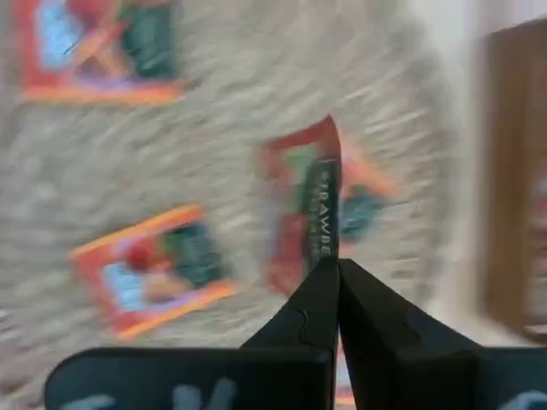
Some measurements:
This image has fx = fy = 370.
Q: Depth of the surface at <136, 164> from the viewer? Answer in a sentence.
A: It's 22.3 cm away.
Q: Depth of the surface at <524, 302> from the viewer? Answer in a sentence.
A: It's 27.7 cm away.
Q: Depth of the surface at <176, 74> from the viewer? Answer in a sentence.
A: It's 21.7 cm away.
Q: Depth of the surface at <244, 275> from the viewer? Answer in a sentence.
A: It's 25.2 cm away.
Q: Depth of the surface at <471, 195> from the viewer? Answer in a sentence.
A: It's 29.2 cm away.
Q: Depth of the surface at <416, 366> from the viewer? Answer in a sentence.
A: It's 4.9 cm away.
